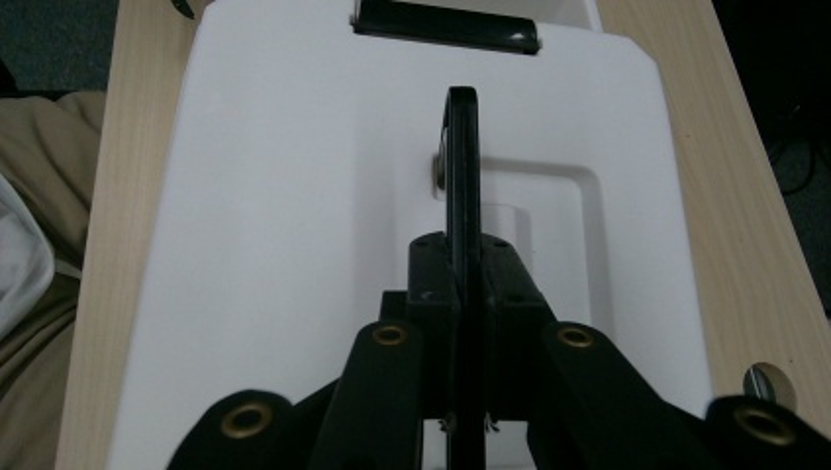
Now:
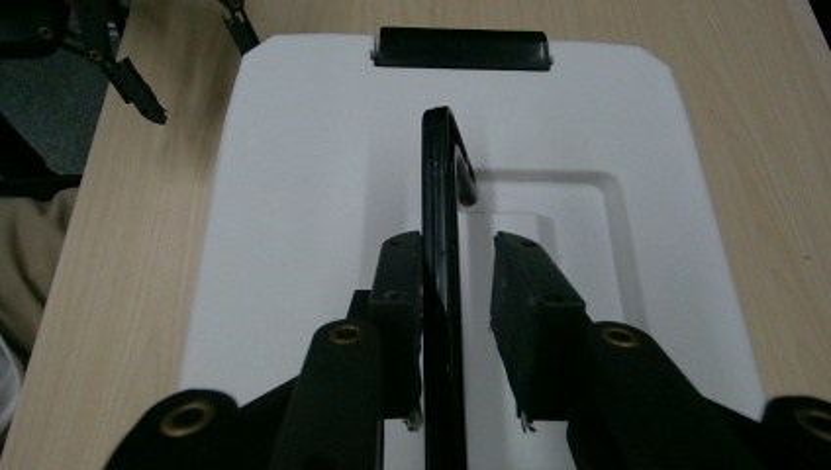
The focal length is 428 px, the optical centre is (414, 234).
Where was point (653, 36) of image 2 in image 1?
out of view
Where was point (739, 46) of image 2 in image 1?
out of view
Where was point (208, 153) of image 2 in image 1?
hidden
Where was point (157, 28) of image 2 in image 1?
out of view
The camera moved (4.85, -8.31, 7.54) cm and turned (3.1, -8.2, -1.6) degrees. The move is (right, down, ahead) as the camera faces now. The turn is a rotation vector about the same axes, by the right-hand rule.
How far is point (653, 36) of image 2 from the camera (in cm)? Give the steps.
Match in image 1: out of view, so can't triangulate
Estimated depth ≈ 37.0 cm
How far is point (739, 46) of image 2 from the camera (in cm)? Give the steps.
Match in image 1: out of view, so can't triangulate
Estimated depth ≈ 37.2 cm
